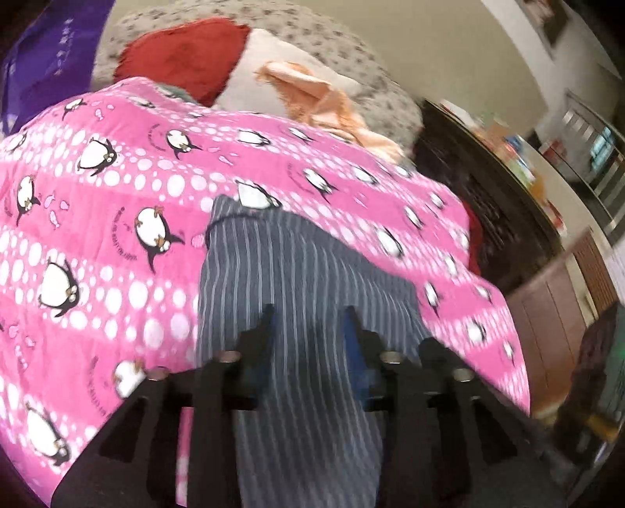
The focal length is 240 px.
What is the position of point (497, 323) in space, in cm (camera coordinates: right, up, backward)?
(37.7, -13.3, -36.6)

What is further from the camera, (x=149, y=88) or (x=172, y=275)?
(x=149, y=88)

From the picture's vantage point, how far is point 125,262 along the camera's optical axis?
173 millimetres

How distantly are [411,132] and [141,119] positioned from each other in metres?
0.99

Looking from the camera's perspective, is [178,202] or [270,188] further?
[270,188]

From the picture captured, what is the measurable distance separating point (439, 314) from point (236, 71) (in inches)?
31.00

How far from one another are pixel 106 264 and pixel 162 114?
0.23 m

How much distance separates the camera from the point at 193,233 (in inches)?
8.28

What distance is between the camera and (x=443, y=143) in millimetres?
933

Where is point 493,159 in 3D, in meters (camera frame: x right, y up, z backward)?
(0.715, 0.380, -0.679)

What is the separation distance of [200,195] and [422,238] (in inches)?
13.82

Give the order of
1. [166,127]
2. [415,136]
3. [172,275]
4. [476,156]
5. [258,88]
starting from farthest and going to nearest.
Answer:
1. [415,136]
2. [476,156]
3. [258,88]
4. [166,127]
5. [172,275]

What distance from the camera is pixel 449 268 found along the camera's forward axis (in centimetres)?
40.7

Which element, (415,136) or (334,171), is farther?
(415,136)

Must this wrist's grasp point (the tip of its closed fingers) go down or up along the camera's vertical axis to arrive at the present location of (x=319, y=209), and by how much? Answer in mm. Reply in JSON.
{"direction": "up", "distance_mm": 92}

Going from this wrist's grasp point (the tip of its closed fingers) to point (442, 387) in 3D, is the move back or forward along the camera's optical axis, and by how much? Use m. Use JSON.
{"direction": "back", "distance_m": 0.069}

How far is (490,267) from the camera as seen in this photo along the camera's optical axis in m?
0.69

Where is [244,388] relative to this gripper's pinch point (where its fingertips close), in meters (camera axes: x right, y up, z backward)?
(-0.020, -0.007, 0.064)

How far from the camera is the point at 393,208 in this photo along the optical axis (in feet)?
1.24

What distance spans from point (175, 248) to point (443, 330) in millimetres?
380

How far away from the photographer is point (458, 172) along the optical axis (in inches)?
33.76

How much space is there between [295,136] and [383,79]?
66.8 centimetres

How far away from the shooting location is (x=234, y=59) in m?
0.52

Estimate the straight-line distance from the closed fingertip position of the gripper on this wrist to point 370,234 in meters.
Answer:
0.21

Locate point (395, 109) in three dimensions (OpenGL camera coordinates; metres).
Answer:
(0.346, 0.598, -0.803)

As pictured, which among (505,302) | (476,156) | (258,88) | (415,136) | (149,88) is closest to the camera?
(149,88)

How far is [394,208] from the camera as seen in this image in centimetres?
38.0
